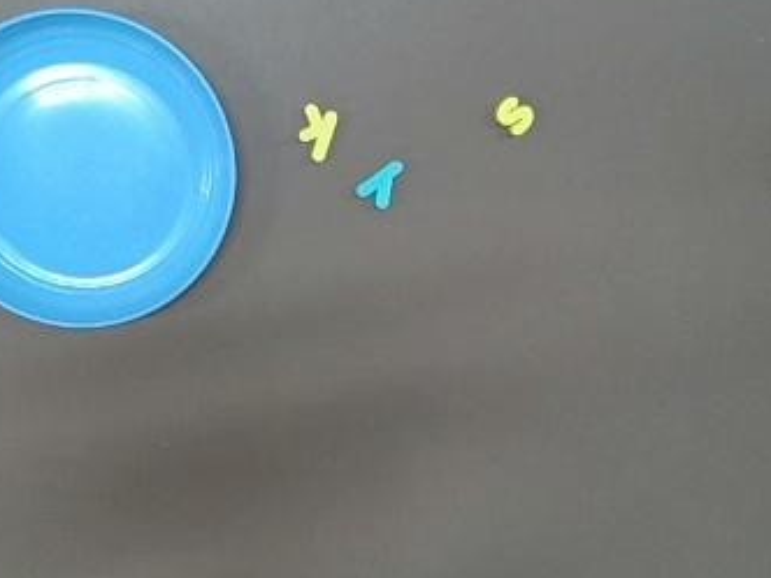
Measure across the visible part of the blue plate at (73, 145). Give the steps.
Actual size: about 19.8 cm
Edge pixels: (76, 10), (76, 326)
Size in the image = 326 - 10 = 316 px
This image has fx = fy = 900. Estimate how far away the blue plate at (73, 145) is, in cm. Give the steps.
Distance = focal length * actual size / size in the image = 900 * 19.8 / 316 = 56.4 cm
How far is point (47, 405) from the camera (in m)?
0.62
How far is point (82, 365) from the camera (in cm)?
61.5
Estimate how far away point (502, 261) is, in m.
0.62
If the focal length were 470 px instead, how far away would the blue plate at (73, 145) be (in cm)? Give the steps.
Distance = focal length * actual size / size in the image = 470 * 19.8 / 316 = 29.4 cm
